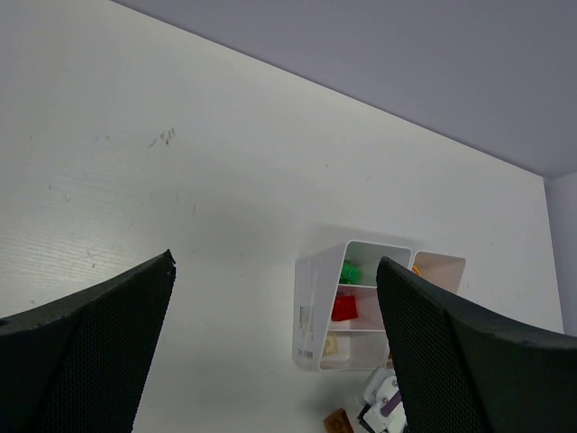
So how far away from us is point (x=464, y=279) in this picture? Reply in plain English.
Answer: Point (x=464, y=279) sits about 646 mm away.
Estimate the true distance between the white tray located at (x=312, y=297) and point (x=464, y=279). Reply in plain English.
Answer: Roughly 360 mm.
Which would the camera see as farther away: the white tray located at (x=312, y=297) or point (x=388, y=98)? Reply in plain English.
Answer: Probably point (x=388, y=98).
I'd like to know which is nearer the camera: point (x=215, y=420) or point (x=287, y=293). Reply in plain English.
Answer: It looks like point (x=215, y=420) is nearer.
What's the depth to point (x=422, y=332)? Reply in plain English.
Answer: About 97 mm.
